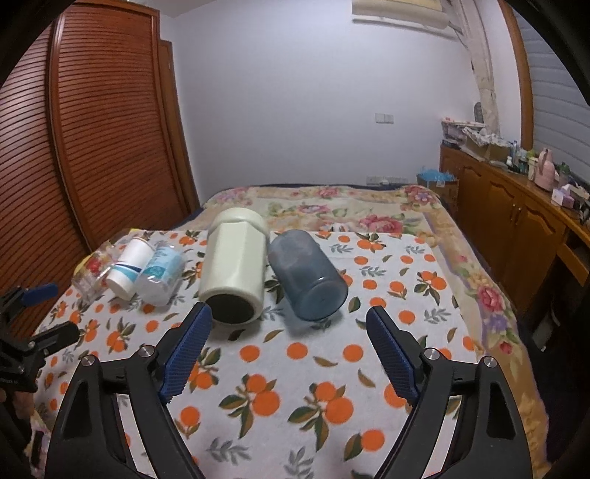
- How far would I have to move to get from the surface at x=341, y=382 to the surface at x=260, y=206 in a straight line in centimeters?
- 109 cm
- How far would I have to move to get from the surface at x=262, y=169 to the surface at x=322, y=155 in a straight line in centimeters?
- 61 cm
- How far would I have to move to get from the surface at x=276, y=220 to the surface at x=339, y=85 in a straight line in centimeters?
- 149 cm
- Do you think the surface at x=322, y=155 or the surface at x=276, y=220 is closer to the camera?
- the surface at x=276, y=220
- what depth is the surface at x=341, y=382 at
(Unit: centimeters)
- 18 cm
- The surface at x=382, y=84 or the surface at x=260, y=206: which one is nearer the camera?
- the surface at x=260, y=206
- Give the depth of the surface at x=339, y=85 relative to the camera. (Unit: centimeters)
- 160 cm
